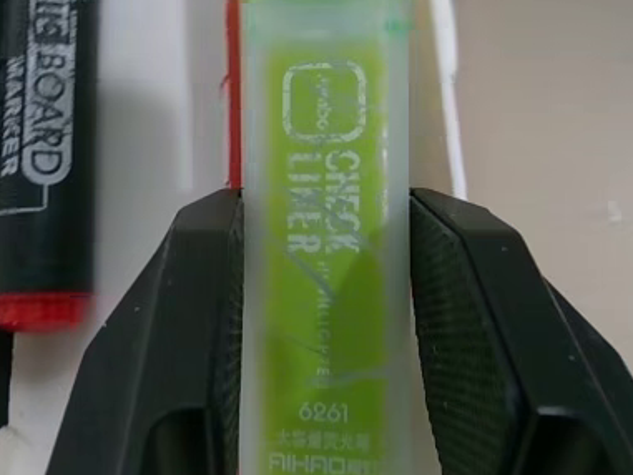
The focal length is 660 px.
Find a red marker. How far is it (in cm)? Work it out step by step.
Location: (47, 62)
Opposite edges: (1, 46), (97, 48)
Span in the image = √((97 − 1)² + (48 − 46)²) = 96 px
Actual span ≈ 1.7 cm
Depth = focal length × actual span ÷ span in the image = 660 × 1.7 ÷ 96 = 11.7 cm
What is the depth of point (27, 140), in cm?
11.4
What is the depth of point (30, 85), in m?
0.12
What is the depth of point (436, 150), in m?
0.09
